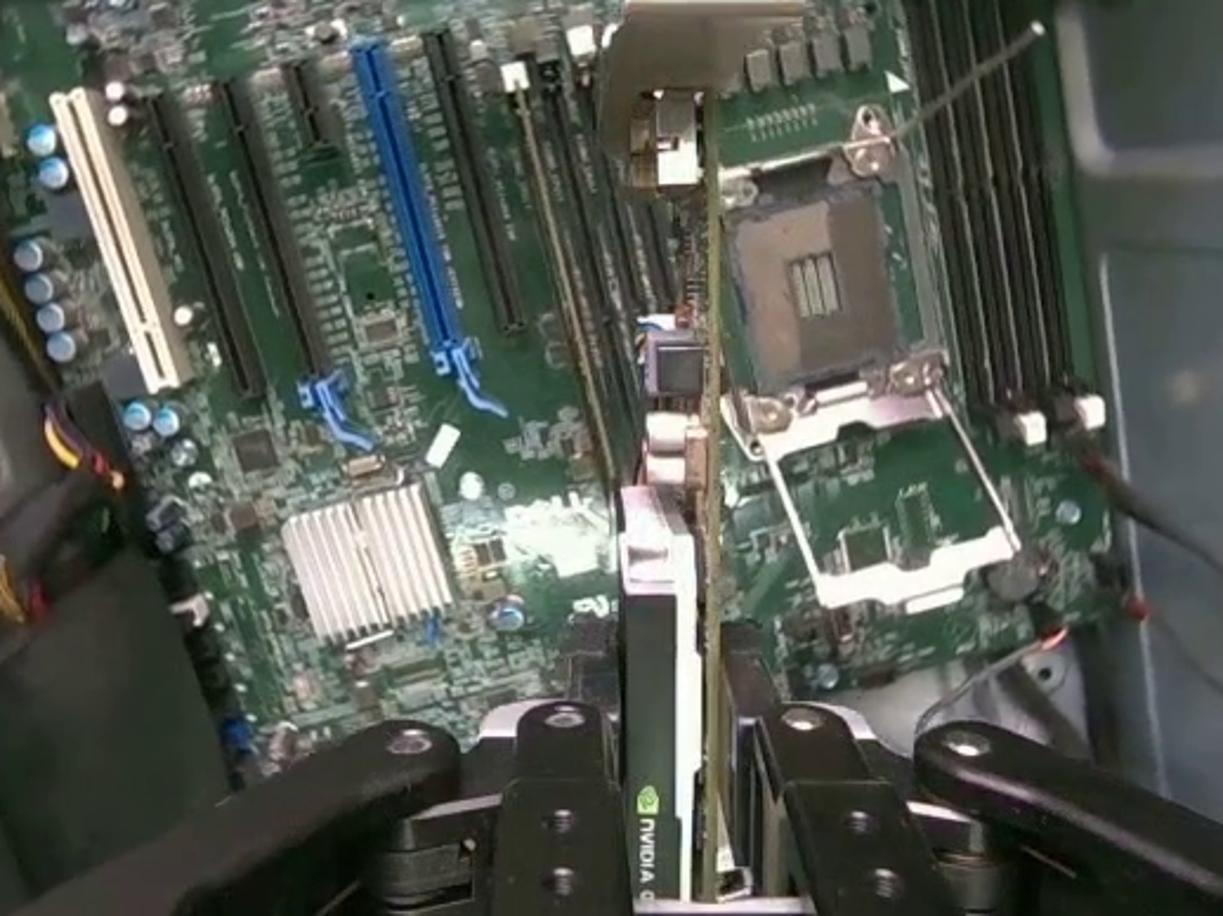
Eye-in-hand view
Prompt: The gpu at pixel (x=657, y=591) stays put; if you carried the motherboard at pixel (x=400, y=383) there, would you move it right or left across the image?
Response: right

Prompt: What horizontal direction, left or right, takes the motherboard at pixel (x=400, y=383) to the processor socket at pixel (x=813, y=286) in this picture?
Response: right

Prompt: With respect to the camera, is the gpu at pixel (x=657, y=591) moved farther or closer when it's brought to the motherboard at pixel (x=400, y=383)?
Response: farther

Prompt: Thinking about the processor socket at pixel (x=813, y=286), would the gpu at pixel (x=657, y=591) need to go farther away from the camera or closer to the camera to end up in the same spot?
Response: farther

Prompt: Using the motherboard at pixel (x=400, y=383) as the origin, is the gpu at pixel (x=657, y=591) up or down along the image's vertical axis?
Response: down

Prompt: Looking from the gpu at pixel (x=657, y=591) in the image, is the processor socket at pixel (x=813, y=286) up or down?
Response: up

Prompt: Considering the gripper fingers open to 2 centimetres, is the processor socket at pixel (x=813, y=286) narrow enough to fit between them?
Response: no

